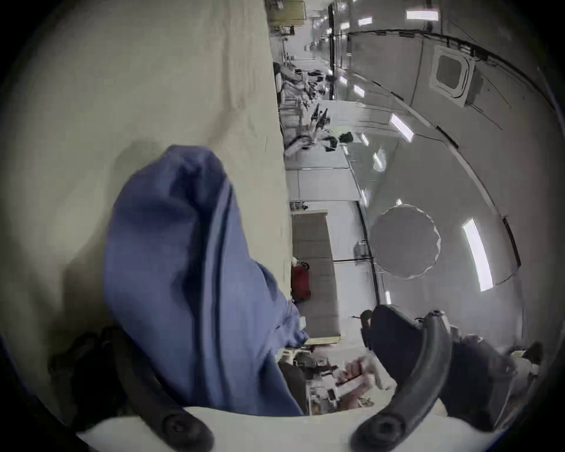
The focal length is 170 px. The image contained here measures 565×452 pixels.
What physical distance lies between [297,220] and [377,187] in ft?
26.818

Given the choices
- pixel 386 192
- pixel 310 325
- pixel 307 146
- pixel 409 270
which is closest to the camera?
pixel 310 325

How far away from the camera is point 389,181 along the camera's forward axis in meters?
6.753

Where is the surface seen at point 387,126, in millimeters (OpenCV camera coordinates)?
(4007, -3863, 4844)

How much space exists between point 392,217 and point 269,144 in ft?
5.755

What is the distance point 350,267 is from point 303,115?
6434mm

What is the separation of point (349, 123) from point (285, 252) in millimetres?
6255

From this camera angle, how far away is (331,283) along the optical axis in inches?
48.96

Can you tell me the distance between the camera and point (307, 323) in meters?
1.088

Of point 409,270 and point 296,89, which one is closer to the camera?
point 409,270

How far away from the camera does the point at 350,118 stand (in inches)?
193.21

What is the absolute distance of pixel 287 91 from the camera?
3696 mm

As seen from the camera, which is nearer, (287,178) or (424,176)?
(287,178)

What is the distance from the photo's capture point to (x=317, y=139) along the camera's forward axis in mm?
2379

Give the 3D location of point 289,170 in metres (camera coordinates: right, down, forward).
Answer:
(0.155, -1.287, 3.693)

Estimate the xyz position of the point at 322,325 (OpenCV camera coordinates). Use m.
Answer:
(0.290, 0.731, 1.073)

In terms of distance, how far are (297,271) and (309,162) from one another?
10.632ft

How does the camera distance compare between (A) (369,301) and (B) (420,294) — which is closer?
(B) (420,294)

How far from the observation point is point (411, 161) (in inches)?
192.82

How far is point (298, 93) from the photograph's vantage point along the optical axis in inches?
145.99

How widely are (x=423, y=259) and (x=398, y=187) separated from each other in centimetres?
632.0

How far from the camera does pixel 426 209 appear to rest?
14.179 feet

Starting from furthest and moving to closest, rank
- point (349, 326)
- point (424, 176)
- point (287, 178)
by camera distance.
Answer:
point (349, 326) > point (424, 176) > point (287, 178)
